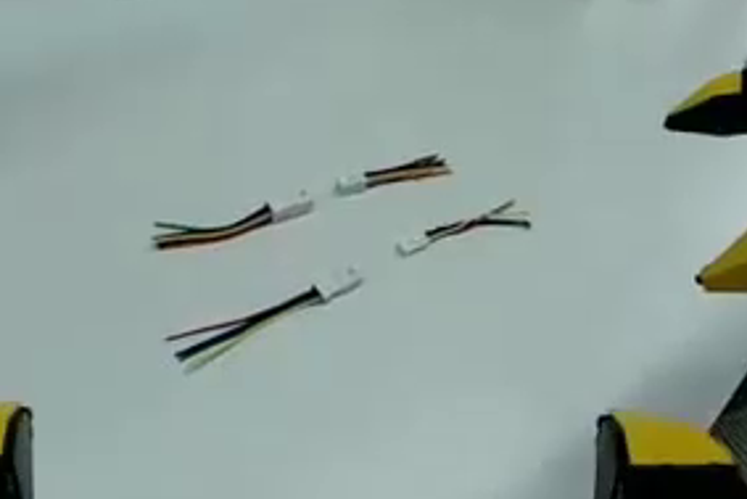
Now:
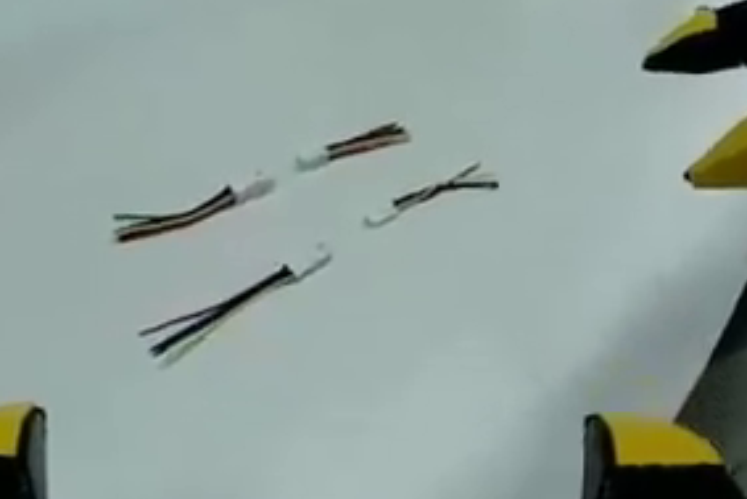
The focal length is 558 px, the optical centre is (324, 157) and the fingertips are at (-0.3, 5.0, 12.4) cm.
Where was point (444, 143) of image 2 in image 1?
[481, 181]
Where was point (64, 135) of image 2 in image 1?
[111, 142]
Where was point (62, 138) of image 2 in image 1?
[108, 144]
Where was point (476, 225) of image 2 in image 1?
[508, 263]
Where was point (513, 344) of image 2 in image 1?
[531, 384]
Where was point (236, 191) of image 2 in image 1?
[274, 210]
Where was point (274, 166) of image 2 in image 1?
[315, 189]
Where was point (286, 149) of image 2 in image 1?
[326, 173]
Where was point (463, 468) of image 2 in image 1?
out of view
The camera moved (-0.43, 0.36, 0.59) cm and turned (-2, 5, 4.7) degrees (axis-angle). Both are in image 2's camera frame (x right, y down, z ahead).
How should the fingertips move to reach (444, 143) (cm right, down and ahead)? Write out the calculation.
In image 1: (481, 181)
Lens distortion: too large to triangulate
Estimated depth ≈ 35.7 cm
Right of the camera = (x − centre x) × depth ÷ focal length = (444 − 324) × 35.7 ÷ 558 = 7.7 cm
Down from the camera = (y − centre y) × depth ÷ focal length = (143 − 157) × 35.7 ÷ 558 = -0.9 cm
From the fingertips = (right, down, depth) − fingertips = (7.7, -0.9, 35.7) − (-0.3, 5.0, 12.4) = (8.0, -5.9, 23.3) cm
If I closed now, would that point be between the fingertips? no
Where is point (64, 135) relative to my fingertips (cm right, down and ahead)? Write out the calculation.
In image 1: (111, 142)
Lens distortion: too large to triangulate
Estimated depth ≈ 32.2 cm
Right of the camera ≈ -16.2 cm
Down from the camera ≈ -1.3 cm
From the fingertips = (right, down, depth) − fingertips = (-16.2, -1.3, 32.2) − (-0.3, 5.0, 12.4) = (-15.9, -6.3, 19.8) cm
If I closed now, would that point be between the fingertips? no
